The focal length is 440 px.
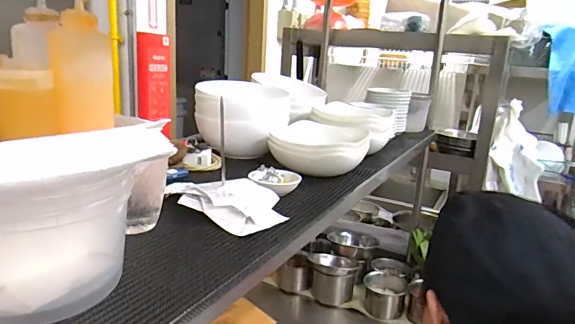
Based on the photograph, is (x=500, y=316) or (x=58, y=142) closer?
(x=58, y=142)

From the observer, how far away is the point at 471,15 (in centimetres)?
124.5

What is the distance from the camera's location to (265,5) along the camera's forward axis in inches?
93.23

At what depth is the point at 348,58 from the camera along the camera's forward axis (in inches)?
102.94

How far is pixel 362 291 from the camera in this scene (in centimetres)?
130.6

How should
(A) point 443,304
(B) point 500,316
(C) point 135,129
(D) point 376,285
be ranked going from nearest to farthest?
(C) point 135,129, (B) point 500,316, (A) point 443,304, (D) point 376,285

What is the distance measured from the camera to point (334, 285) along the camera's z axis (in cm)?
127.7

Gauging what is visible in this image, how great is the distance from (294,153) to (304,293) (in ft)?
2.535

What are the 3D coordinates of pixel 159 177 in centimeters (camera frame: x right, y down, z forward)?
(-13.6, 1.6, 46.6)

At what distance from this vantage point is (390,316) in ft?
3.916

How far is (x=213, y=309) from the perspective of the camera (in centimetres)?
35.2

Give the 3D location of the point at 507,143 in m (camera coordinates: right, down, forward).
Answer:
(0.639, -0.055, 1.270)

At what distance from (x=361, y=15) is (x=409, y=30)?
1.417m

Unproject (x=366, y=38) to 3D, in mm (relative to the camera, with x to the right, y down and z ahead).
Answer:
(251, -390, 1386)

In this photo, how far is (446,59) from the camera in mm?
2162

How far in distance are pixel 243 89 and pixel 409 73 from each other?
1.820 metres

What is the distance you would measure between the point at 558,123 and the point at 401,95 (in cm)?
155.6

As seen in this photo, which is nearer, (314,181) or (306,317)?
(314,181)

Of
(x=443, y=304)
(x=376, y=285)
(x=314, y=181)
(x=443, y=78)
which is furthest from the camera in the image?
(x=443, y=78)

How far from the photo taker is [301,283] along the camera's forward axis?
132.2 centimetres

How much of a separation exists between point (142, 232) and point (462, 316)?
1.123 feet

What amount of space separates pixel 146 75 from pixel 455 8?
44.42 inches

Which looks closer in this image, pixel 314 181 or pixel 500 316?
pixel 500 316
